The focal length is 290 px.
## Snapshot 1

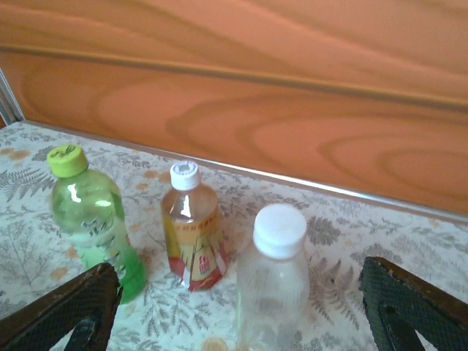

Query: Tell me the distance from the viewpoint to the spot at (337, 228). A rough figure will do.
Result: Close to 19 inches.
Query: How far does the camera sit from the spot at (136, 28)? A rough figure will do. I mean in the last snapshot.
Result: 21 inches from the camera.
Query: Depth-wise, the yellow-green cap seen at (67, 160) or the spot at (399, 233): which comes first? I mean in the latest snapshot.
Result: The yellow-green cap seen at (67, 160) is nearer.
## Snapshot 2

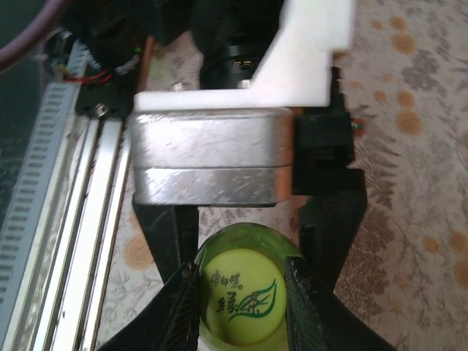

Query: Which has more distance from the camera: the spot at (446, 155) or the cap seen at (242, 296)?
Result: My answer is the spot at (446, 155).
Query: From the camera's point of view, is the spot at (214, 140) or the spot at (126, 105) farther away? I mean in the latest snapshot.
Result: The spot at (126, 105) is the more distant one.
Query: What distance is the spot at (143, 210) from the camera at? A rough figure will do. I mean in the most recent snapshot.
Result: Maybe 5 inches.
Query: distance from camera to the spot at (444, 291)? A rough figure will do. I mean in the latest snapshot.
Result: Approximately 14 inches.
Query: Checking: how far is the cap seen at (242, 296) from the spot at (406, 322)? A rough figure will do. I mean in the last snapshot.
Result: Approximately 13 inches.
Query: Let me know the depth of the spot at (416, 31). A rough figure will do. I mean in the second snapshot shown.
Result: I'd say 18 inches.
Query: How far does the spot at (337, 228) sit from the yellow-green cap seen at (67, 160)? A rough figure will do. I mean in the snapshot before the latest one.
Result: ~16 inches
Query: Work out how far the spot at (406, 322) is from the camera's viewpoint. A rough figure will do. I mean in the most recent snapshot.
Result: It's roughly 13 inches from the lens.
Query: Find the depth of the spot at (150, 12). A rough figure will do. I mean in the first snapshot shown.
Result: I'd say 20 inches.
